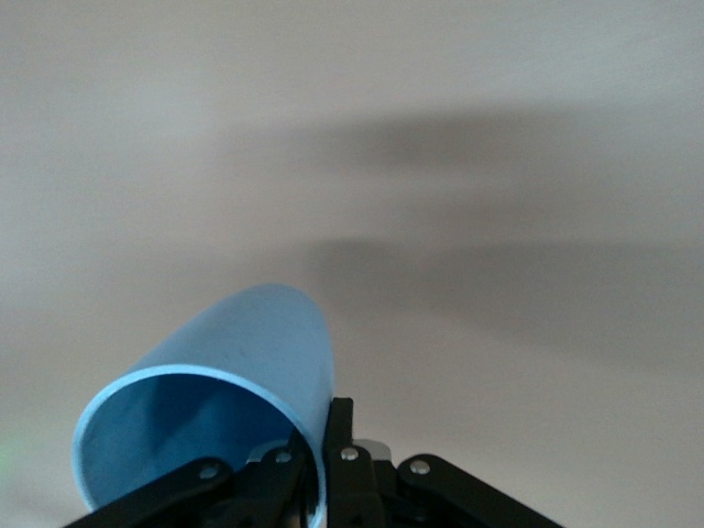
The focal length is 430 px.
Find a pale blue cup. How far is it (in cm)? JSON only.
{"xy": [240, 376], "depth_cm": 11.7}
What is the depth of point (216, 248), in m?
0.350
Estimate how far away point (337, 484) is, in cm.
10.1
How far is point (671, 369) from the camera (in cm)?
25.3
